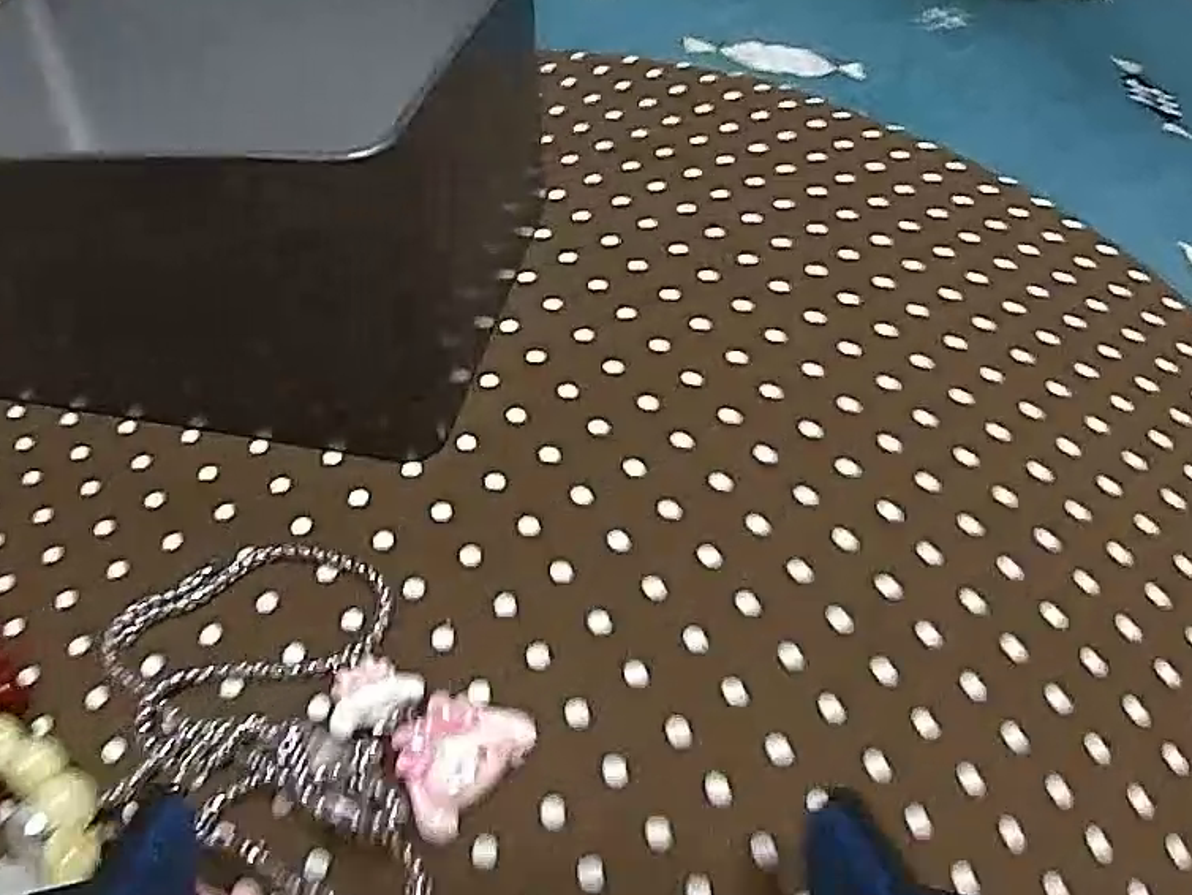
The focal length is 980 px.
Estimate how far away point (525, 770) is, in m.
0.151
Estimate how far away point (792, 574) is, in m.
0.170
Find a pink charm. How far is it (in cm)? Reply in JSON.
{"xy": [451, 756], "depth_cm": 14.9}
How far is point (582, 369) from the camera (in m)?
0.201
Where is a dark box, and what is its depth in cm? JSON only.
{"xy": [231, 192], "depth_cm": 14.4}
